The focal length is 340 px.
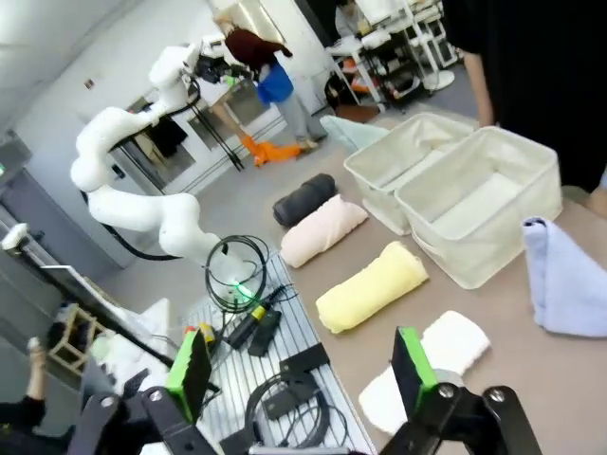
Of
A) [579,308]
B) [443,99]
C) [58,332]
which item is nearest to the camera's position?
[579,308]

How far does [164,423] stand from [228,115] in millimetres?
3820

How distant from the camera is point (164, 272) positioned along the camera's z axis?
10.997 feet

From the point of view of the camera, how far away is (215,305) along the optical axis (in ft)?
3.91

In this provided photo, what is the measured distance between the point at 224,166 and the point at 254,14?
2.00 m

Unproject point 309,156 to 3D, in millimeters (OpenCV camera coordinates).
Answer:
(53, -788, 3424)

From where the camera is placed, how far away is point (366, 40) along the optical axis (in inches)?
111.76

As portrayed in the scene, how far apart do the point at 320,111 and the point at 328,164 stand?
11.661 feet

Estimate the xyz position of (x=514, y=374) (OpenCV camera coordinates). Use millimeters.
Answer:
(324, 216, 430)

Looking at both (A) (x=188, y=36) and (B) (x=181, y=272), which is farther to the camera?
(A) (x=188, y=36)

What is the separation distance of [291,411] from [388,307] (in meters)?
0.36

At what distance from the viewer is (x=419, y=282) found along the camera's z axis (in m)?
0.64

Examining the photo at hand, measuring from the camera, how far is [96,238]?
3.92 m

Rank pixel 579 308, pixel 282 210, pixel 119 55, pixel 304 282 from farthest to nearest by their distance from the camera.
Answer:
pixel 119 55
pixel 282 210
pixel 304 282
pixel 579 308

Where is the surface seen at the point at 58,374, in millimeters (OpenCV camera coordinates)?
(-1877, 1070, 1989)

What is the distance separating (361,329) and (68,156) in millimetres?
4230

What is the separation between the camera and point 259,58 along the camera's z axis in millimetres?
2849

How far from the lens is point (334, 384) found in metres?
0.76

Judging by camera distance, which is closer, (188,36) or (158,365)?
(158,365)

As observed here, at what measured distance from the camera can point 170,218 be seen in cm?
93.9

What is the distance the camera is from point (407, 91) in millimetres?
3120

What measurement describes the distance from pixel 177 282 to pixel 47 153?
2.45 metres
